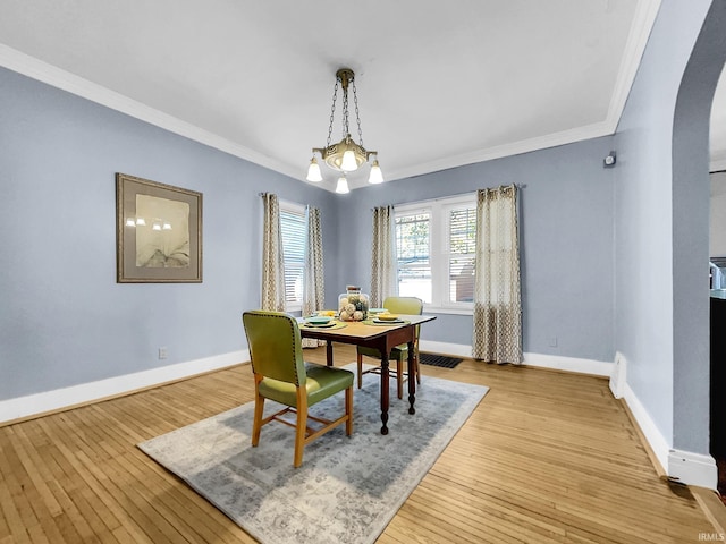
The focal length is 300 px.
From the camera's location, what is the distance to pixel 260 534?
4.22 ft

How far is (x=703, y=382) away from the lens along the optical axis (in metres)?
1.51

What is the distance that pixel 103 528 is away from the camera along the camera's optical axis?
133 cm

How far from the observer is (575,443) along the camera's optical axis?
200 centimetres

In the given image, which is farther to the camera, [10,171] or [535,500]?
[10,171]

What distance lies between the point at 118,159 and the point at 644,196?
448 cm

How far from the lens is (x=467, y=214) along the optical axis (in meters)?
4.26

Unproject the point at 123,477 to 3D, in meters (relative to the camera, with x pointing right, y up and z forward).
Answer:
(-1.36, -1.16, 1.68)

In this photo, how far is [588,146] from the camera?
3412mm

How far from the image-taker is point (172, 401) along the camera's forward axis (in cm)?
273

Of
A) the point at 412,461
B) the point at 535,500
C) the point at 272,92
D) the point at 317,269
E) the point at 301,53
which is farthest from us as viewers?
the point at 317,269

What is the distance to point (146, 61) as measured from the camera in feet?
7.75

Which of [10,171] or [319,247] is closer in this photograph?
[10,171]

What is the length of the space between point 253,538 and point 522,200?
4.14 m

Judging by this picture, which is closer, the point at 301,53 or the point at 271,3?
the point at 271,3

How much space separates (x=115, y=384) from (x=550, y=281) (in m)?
4.84

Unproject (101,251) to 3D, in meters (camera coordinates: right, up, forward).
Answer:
(-2.44, 0.20, 2.77)

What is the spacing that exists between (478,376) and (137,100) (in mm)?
4572

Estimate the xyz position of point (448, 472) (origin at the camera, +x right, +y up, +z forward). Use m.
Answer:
(0.50, -1.16, 1.72)

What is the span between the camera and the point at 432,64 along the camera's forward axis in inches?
94.0

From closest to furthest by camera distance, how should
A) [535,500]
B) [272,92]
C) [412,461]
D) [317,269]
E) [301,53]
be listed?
[535,500], [412,461], [301,53], [272,92], [317,269]

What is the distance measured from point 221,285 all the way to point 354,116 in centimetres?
258

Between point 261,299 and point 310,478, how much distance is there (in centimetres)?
290
